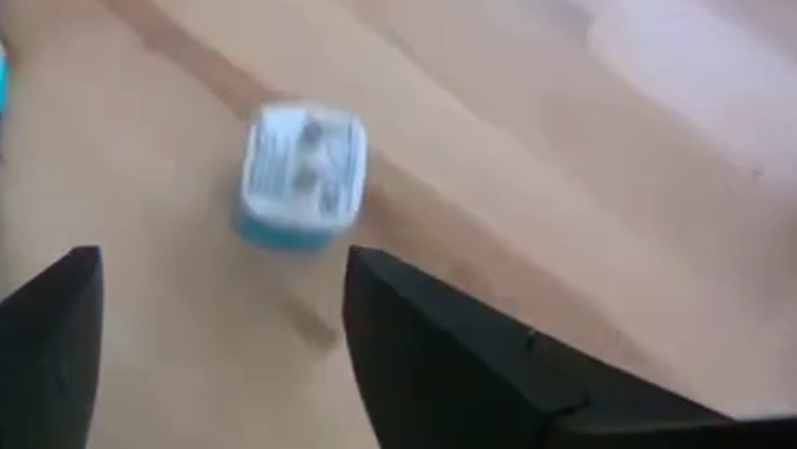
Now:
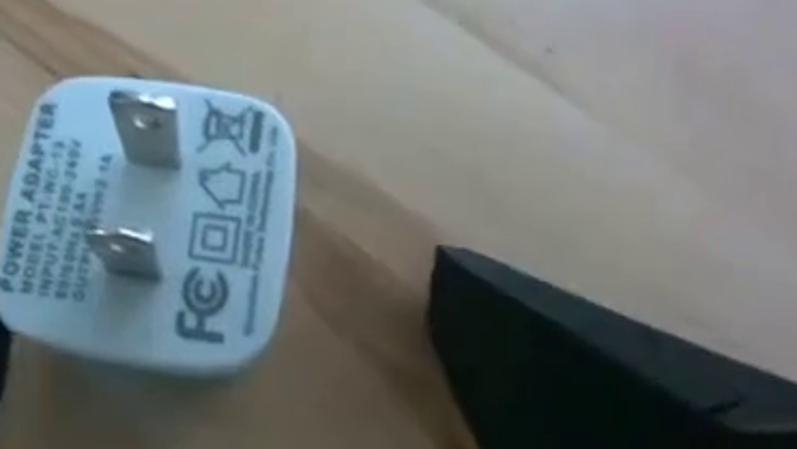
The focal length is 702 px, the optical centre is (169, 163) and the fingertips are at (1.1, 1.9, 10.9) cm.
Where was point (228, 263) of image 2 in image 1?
[339, 184]
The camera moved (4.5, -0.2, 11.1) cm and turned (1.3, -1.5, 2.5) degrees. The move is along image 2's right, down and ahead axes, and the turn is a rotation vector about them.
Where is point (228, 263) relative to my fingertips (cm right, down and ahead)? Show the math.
In image 1: (339, 184)
Lens distortion: small
Corrected for the turn = (339, 184) rotated by (-1.3, 1.5, -2.5) degrees = (360, 192)
Parallax in x = 360 - 228 = 132 px
Pixels from centre = 360 - 169 = 191 px
Depth = (focal length * move right - pixels from centre * move ahead) / parallax = (702 * 4.5 - 191 * 11.1) / 132 = (3159 - 2120.1) / 132 = 1038.9 / 132 = 7.9 cm
Right of the camera = (x - centre x) * depth / focal length = (228 - 169) * 7.9 / 702 = 0.7 cm
Down from the camera = (y - centre y) * depth / focal length = (263 - 163) * 7.9 / 702 = 1.1 cm
Offset = (right, down, depth) - fingertips = (0.7, 1.1, 7.9) - (1.1, 1.9, 10.9) = (-0.4, -0.8, -3.0) cm
Between the fingers? maybe
